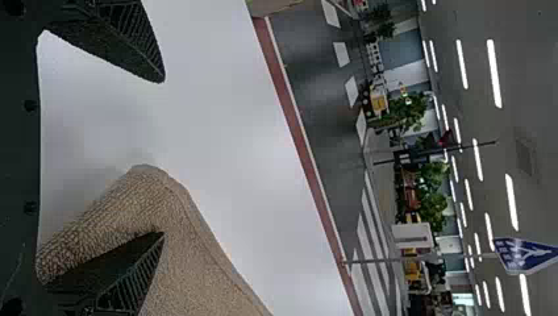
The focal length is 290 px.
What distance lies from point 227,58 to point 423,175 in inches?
439.32

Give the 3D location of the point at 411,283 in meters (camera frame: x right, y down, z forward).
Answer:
(3.772, 3.628, 8.084)

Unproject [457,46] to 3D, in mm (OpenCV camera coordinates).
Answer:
(4490, -2777, 7120)

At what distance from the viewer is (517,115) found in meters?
4.66

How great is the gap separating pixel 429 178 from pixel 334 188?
7.78 metres

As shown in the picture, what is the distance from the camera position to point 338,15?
7713mm

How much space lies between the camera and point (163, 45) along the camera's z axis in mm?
251

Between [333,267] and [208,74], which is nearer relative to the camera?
[208,74]

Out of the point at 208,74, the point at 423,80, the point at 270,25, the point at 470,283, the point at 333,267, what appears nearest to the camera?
the point at 208,74

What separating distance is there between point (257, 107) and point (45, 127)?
0.856 feet

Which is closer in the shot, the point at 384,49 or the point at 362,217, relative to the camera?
the point at 362,217

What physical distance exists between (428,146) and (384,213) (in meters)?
1.94

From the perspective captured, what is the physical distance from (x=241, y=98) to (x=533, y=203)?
626.0 centimetres

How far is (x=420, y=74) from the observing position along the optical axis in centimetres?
1096.0

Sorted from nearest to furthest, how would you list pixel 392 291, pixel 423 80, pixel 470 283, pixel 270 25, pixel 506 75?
pixel 270 25
pixel 506 75
pixel 392 291
pixel 470 283
pixel 423 80

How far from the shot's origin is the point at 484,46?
5.41 metres

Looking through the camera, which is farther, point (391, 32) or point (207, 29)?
point (391, 32)

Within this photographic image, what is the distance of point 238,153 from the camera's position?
32.5 cm

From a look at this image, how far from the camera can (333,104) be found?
4.91 meters

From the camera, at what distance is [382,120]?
8.36m

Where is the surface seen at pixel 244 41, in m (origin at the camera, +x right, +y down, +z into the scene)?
(-0.048, -0.159, 0.393)

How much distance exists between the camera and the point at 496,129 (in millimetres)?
5788

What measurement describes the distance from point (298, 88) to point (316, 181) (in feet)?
3.54
